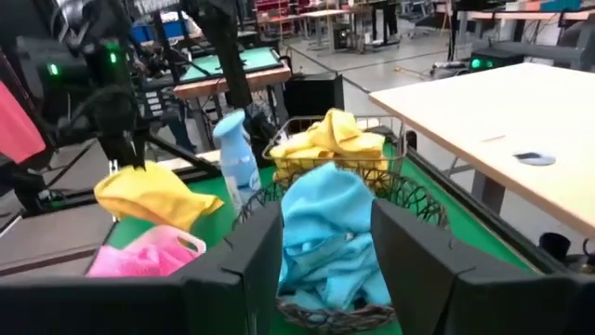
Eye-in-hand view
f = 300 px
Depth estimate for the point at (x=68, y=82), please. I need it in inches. 16.9 inches
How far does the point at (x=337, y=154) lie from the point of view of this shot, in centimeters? 60.3 centimeters
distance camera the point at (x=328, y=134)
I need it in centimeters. 60.2 centimeters
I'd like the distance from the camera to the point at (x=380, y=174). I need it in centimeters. 55.6 centimeters
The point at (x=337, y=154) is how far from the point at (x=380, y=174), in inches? 3.8 inches
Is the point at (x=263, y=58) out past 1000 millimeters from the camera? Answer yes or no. yes
